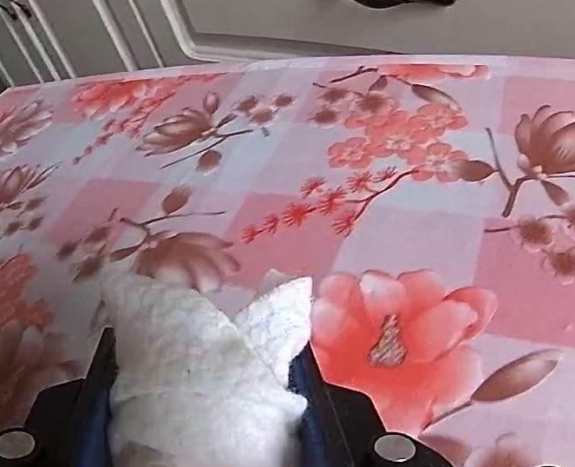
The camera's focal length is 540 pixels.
Which has the lower depth value, pixel <492, 38> or pixel <88, 219>?
Answer: pixel <88, 219>
What's the camera's distance to pixel <427, 181>? Answer in millimeters. Roughly is fine. Spell it out.
Answer: two hundred thirty-eight millimetres
Could you estimate how far pixel <430, 86> is from the camera? Answer in millimeters. Roughly is fine. Spell it out.
Answer: two hundred eighty-eight millimetres
Work out whether pixel <429, 439> or pixel <336, 446> is the more distant one.
Answer: pixel <429, 439>
